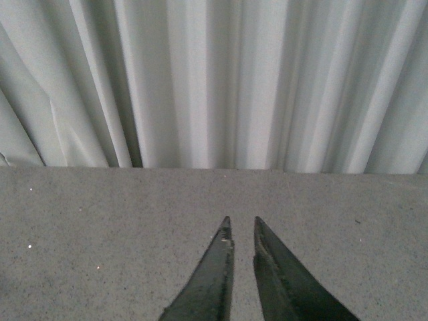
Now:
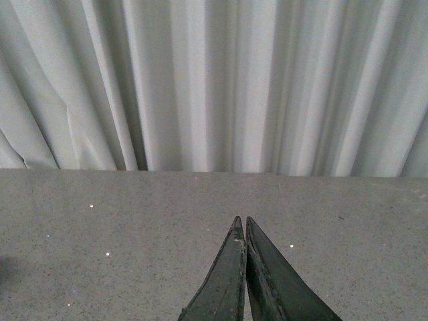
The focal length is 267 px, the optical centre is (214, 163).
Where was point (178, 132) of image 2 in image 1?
[175, 125]
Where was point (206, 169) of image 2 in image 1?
[207, 166]
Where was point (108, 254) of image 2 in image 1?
[98, 268]
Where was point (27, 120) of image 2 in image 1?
[5, 112]
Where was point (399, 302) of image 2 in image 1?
out of view
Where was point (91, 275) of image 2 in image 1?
[79, 294]
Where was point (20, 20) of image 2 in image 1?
out of view
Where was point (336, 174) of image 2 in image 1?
[349, 171]
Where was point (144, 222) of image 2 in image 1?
[139, 228]
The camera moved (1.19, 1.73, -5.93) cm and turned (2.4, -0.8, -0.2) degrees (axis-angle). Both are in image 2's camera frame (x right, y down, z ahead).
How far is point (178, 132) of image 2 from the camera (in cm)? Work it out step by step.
Same point in image 1: (175, 125)
Lens distortion: small
With the camera's turn undone = (175, 125) rotated by (-2.4, 0.8, 0.2) degrees = (179, 136)
Parallax in y = 136 − 132 = 4 px, too small to triangulate
Depth ≈ 68.1 cm
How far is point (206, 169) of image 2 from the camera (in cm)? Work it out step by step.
Same point in image 1: (207, 166)
Lens distortion: small
With the camera's turn undone = (207, 166) rotated by (-2.4, 0.8, 0.2) degrees = (211, 177)
Parallax in y = 177 − 169 = 8 px, too small to triangulate
Depth ≈ 68.9 cm
